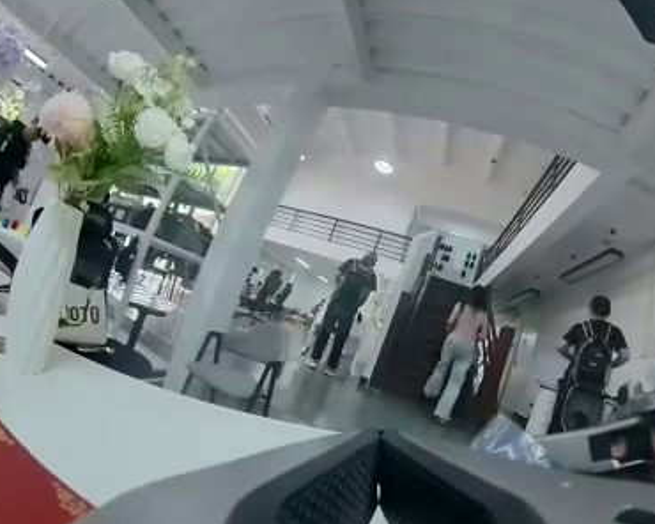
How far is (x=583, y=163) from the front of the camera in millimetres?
1410

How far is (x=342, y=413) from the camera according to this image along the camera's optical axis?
1.927m

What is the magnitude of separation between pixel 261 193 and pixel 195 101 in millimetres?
1826

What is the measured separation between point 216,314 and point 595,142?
295.4cm

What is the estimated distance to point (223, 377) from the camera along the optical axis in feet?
4.522

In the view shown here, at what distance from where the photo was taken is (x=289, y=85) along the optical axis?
2.201 m

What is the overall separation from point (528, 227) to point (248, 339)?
11.682 ft

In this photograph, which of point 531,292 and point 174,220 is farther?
point 531,292

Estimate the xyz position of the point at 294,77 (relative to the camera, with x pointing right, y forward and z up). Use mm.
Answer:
(-330, 2217, 1642)

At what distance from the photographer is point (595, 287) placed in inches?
100.44

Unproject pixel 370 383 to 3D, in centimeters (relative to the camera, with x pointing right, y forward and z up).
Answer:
(51.1, 305.8, -150.2)

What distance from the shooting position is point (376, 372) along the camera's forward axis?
3.073 m

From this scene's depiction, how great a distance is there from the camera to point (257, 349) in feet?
5.359

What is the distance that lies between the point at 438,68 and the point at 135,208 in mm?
2491

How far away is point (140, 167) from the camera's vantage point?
0.298 meters

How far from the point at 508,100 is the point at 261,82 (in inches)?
83.44

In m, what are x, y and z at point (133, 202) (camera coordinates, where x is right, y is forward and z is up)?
(-1.557, 1.990, 0.507)

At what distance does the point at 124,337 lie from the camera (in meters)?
2.046

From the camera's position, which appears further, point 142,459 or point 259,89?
point 259,89

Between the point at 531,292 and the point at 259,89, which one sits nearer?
the point at 259,89

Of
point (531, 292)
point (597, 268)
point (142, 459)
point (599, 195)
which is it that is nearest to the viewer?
point (142, 459)

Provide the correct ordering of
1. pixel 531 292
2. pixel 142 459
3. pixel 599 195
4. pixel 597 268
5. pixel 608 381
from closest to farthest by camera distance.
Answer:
1. pixel 142 459
2. pixel 608 381
3. pixel 599 195
4. pixel 597 268
5. pixel 531 292

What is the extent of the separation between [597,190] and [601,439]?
2.523 metres
